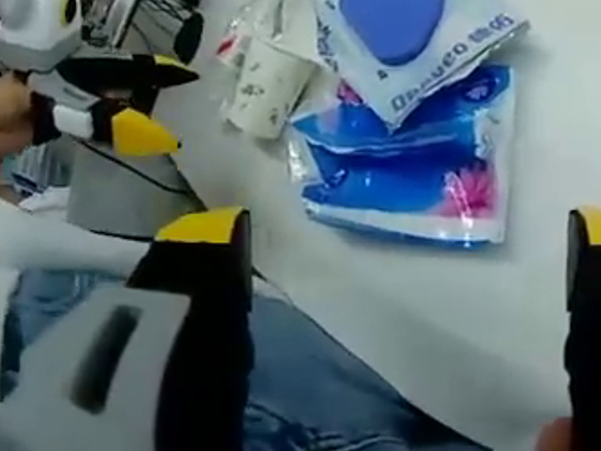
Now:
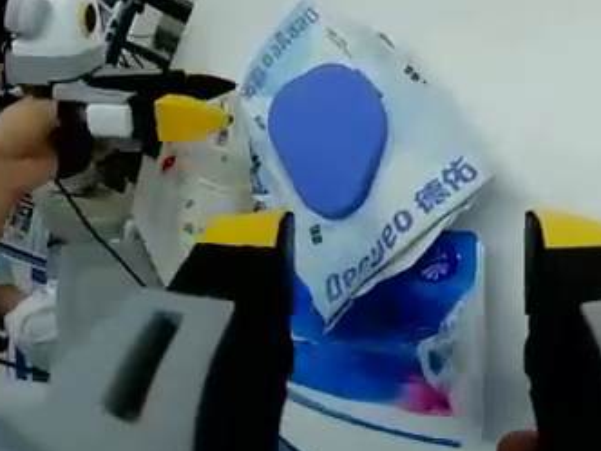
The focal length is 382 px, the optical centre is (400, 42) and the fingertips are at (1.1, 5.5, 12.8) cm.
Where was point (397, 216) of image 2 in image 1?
[455, 47]
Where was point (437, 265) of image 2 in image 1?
[479, 88]
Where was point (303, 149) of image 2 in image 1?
[371, 18]
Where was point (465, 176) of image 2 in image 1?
[506, 24]
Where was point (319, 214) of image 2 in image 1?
[384, 62]
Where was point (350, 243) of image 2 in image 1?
[412, 75]
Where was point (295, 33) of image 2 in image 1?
out of view
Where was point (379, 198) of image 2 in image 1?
[436, 46]
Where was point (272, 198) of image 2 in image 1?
[339, 57]
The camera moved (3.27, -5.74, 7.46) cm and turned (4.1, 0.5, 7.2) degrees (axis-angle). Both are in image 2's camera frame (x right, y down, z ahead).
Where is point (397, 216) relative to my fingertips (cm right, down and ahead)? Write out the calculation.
In image 1: (455, 47)
Lens distortion: too large to triangulate
Estimated depth ≈ 14.9 cm
Right of the camera ≈ -0.1 cm
Down from the camera ≈ 7.4 cm
Offset = (right, down, depth) - fingertips = (-0.1, 7.4, 14.9) - (1.1, 5.5, 12.8) = (-1.2, 1.9, 2.1) cm
Between the fingers? no
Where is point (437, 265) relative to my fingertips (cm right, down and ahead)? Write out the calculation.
In image 1: (479, 88)
Lens distortion: too large to triangulate
Estimated depth ≈ 14.1 cm
Right of the camera ≈ 1.5 cm
Down from the camera ≈ 9.5 cm
Offset = (right, down, depth) - fingertips = (1.5, 9.5, 14.1) - (1.1, 5.5, 12.8) = (0.4, 4.0, 1.3) cm
Between the fingers? no
